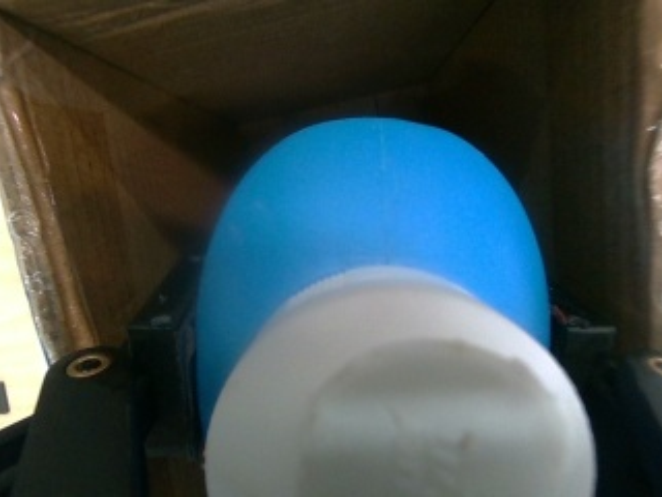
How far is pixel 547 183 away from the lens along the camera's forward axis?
8.7cm

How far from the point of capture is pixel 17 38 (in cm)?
6.9

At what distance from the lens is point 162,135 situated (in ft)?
0.395

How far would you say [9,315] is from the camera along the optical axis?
0.873 feet

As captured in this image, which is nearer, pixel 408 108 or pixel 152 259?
pixel 152 259

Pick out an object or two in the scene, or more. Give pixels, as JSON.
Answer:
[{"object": "blue bottle", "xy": [373, 239]}]

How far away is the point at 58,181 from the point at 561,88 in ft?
0.307

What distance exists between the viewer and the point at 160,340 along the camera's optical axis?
0.229 ft

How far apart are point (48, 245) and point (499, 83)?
0.110 metres

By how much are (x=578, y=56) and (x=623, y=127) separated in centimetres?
1.8

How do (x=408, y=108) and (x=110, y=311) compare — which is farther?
(x=408, y=108)

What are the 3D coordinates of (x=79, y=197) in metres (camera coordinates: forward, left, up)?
(0.081, 0.047, 0.009)

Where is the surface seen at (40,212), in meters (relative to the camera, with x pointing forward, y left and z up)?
(0.071, 0.048, 0.006)

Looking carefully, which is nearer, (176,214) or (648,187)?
(648,187)

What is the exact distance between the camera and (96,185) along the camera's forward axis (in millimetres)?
87

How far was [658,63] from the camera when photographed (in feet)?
0.208

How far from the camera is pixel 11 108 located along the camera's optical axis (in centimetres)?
6.7
